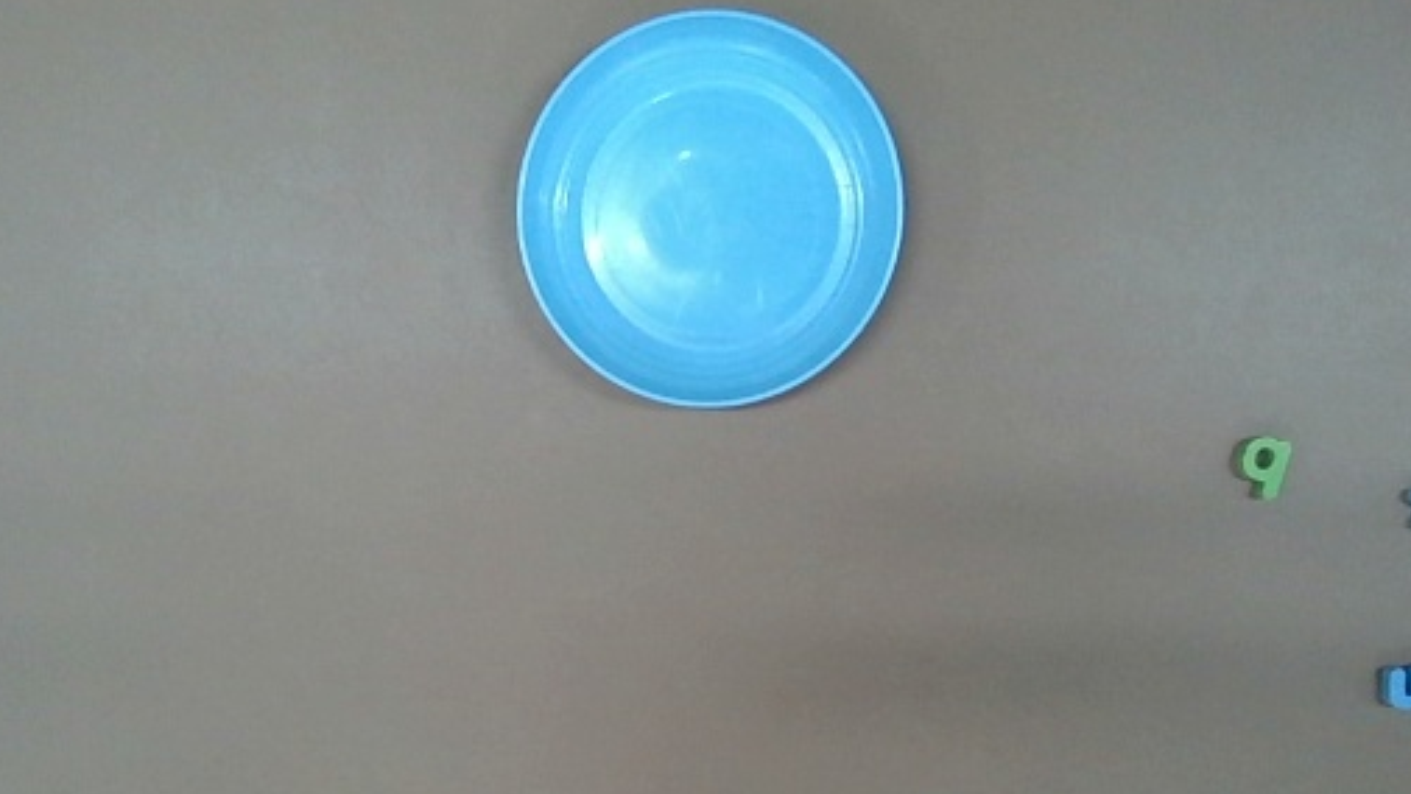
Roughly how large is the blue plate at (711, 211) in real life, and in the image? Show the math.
Actual size ≈ 20.0 cm
Edges: (709, 9), (709, 406)
Size in the image = 406 - 9 = 397 px
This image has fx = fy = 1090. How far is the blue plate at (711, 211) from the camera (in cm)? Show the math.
Distance from the camera = focal length * actual size / size in the image = 1090 * 20.0 / 397 = 54.9 cm
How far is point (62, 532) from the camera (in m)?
0.623
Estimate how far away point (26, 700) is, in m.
0.640
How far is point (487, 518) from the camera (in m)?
0.613
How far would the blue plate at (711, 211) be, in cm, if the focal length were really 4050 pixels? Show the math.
Distance from the camera = focal length * actual size / size in the image = 4050 * 20.0 / 397 = 204.0 cm
